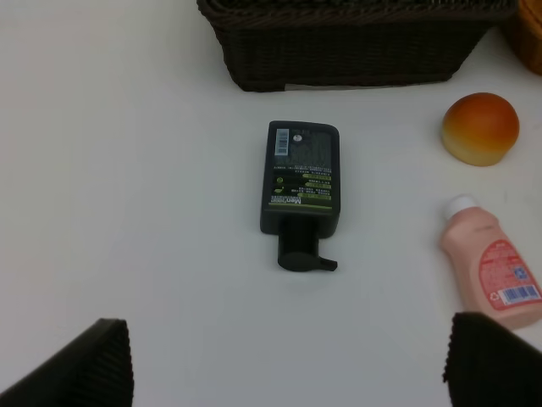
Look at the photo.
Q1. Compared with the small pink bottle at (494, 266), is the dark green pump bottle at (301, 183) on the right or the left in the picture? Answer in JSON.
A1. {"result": "left"}

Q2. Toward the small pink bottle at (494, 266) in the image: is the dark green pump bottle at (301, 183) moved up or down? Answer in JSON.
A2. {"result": "down"}

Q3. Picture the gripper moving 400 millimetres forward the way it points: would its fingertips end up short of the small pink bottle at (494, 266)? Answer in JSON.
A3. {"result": false}

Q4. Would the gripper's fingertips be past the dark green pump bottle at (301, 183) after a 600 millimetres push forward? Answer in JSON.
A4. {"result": true}

